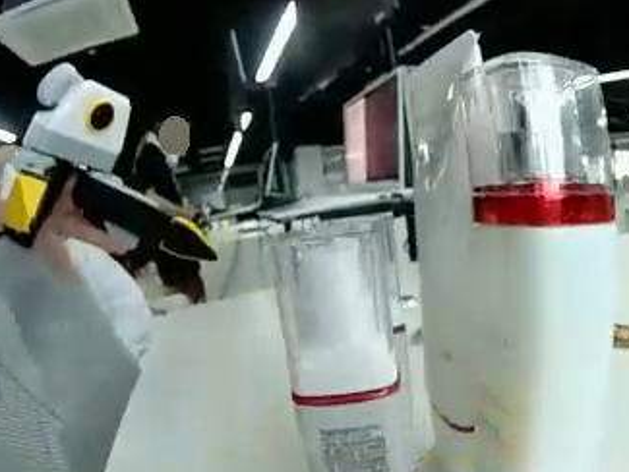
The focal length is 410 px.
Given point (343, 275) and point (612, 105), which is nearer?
point (343, 275)

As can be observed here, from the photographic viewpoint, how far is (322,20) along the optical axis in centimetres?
88.6

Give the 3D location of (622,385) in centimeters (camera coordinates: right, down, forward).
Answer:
(20.4, 8.9, 20.1)

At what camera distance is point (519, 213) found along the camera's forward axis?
0.098m

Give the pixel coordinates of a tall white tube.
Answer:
[444, 134]

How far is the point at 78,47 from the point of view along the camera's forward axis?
2.664 metres

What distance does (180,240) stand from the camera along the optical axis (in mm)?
302

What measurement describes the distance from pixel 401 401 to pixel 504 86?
93mm

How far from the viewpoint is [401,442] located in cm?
9.3

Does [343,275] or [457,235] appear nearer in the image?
[343,275]

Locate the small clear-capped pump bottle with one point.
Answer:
(341, 409)

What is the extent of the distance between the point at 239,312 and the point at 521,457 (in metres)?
0.478

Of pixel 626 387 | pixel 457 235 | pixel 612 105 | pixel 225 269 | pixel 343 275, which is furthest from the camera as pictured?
pixel 612 105

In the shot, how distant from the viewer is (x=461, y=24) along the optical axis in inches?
151.38

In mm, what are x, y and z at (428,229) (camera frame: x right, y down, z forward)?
(44, -3, 154)

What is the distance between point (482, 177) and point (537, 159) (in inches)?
0.82

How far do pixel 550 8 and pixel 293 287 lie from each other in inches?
174.82

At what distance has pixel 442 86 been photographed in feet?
0.472

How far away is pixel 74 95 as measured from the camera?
256mm

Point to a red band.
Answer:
[544,206]
